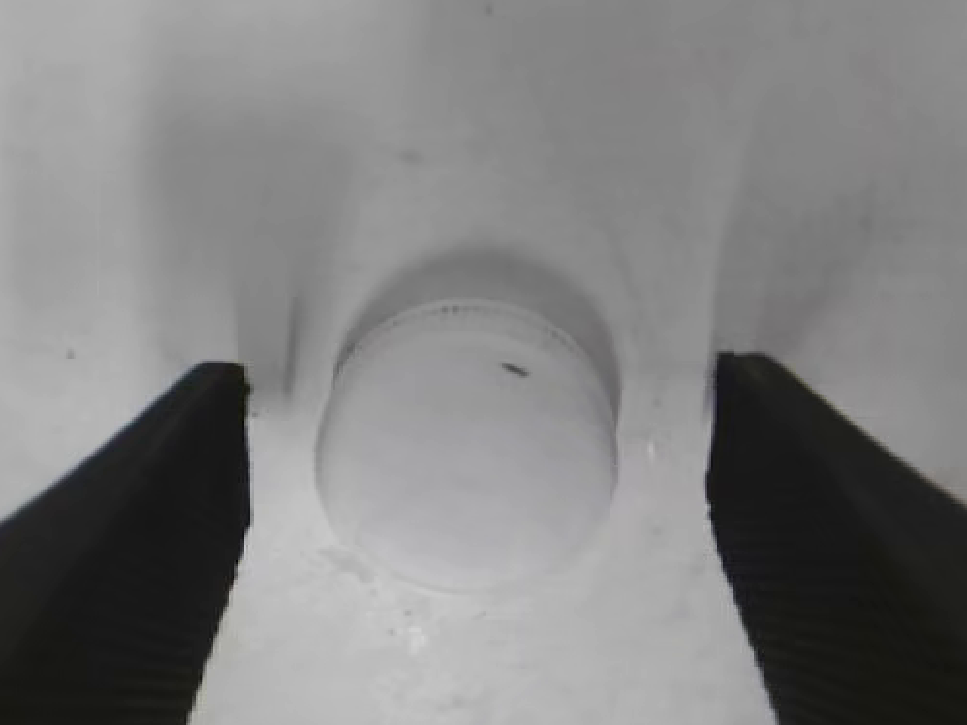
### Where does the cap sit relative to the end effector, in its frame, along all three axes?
0.2 cm to the left, 0.4 cm down and 0.1 cm forward

